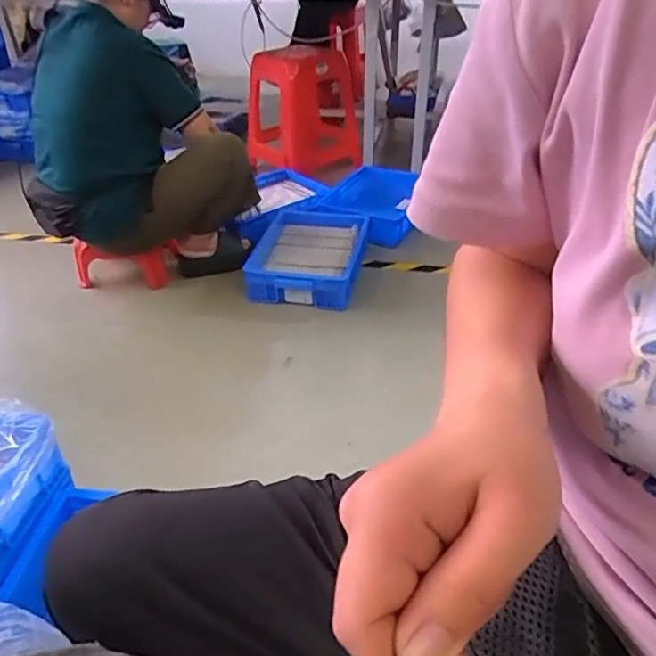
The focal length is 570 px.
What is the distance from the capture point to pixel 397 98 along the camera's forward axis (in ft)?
7.826

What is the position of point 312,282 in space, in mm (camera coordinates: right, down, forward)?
(-42, -124, 1530)

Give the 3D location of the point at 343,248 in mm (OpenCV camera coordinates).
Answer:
(46, -235, 1671)

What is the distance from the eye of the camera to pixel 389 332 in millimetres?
1716

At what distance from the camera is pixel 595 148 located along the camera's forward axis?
21.2cm

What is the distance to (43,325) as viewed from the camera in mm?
1444

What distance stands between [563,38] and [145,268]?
1.509 metres

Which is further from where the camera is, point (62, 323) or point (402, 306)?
point (402, 306)

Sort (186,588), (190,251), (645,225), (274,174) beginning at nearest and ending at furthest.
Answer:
1. (645,225)
2. (186,588)
3. (190,251)
4. (274,174)

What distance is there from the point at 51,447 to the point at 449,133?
0.761m

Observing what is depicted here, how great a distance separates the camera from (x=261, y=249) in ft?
5.549

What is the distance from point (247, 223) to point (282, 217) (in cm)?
11.4

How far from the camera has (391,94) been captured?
2365 mm

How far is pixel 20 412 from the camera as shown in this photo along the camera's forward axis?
797 mm

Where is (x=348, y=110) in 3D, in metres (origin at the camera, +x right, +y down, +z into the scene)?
(0.079, -0.814, 2.129)

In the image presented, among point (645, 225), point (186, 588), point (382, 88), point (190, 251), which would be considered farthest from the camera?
point (382, 88)

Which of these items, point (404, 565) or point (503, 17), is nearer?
point (404, 565)

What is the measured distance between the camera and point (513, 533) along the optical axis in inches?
6.80

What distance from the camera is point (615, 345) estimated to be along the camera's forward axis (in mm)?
224

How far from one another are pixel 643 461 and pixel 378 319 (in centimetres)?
144.4

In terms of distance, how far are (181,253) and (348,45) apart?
1.216 m

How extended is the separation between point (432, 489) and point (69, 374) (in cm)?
143.7

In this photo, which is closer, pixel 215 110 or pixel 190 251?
pixel 190 251
